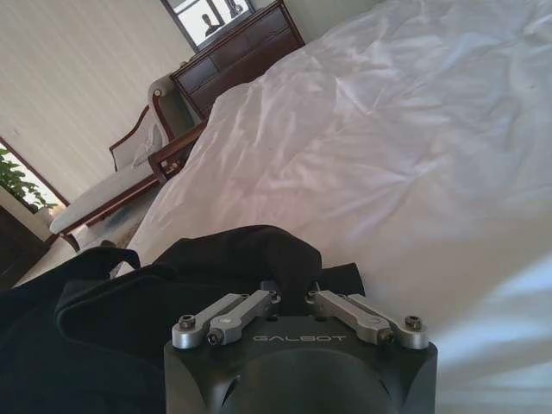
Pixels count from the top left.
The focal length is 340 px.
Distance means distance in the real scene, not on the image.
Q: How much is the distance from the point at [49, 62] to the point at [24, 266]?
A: 2421 millimetres.
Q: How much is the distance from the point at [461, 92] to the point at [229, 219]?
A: 365 millimetres.
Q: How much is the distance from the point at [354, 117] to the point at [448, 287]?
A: 388 millimetres.
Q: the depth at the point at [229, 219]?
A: 510 millimetres.
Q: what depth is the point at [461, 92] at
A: 447 millimetres.
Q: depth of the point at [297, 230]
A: 397 millimetres.
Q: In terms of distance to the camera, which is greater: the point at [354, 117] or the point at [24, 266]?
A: The point at [24, 266].
